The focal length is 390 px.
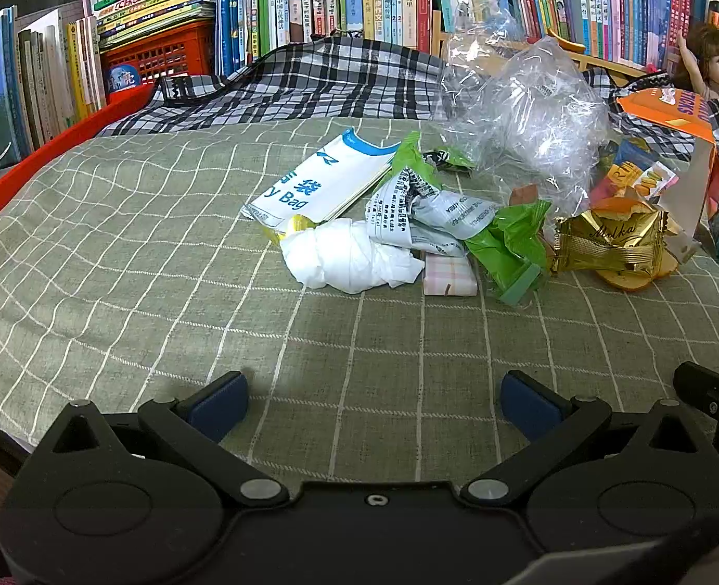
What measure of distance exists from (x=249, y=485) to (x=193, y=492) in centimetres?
1.1

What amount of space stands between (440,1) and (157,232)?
0.570 m

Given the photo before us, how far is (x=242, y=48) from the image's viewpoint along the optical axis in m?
0.539

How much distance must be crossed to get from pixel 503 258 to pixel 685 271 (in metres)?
0.159

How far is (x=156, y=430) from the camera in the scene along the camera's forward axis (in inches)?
3.03

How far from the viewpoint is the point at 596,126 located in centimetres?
20.7

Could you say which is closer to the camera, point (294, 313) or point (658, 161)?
point (294, 313)

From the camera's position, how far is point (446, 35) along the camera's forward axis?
0.515 m

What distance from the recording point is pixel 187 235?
241mm

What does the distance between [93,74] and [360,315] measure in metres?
0.683

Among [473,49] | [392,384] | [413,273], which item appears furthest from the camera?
[473,49]

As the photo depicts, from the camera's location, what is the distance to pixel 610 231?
0.178 metres

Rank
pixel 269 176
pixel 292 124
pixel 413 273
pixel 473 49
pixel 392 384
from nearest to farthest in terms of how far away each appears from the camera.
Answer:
1. pixel 392 384
2. pixel 413 273
3. pixel 473 49
4. pixel 269 176
5. pixel 292 124

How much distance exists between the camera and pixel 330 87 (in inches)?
20.91

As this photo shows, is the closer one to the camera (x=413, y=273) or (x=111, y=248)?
(x=413, y=273)

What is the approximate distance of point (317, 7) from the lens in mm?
517

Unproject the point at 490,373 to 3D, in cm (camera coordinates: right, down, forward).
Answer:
(5.6, 3.5, 15.9)

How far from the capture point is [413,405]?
0.491ft

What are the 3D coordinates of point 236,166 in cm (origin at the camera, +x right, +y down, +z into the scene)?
(-10.2, -10.3, 29.8)

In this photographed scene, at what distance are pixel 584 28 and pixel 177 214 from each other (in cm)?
67.1

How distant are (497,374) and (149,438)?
13.6 centimetres

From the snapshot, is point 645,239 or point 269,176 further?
point 269,176

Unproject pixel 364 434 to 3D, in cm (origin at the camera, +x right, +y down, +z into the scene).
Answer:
(0.2, 5.4, 14.1)
